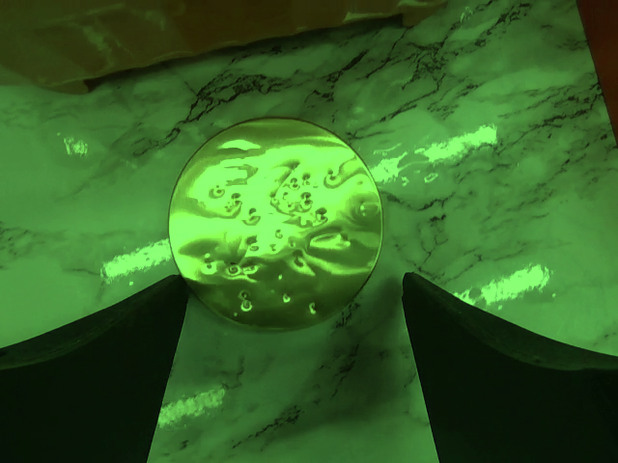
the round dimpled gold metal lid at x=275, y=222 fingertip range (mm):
26
